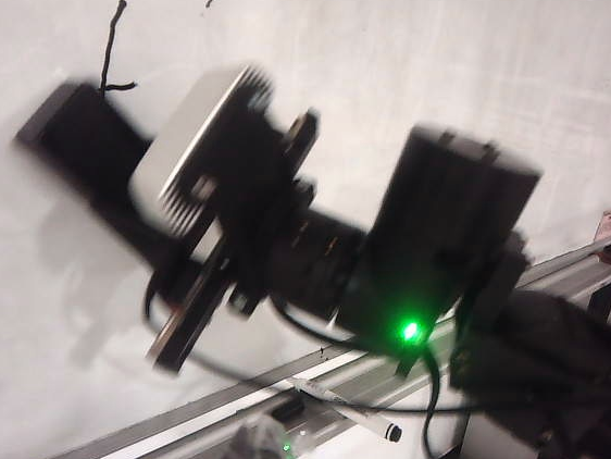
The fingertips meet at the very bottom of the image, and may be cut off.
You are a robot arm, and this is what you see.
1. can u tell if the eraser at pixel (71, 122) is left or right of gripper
left
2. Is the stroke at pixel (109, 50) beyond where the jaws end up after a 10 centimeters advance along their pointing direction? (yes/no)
yes
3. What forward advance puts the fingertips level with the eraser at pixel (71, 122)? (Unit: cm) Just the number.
21.1
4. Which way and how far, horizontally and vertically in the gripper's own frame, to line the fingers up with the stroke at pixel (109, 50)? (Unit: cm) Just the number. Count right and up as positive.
(-10.7, 3.8)
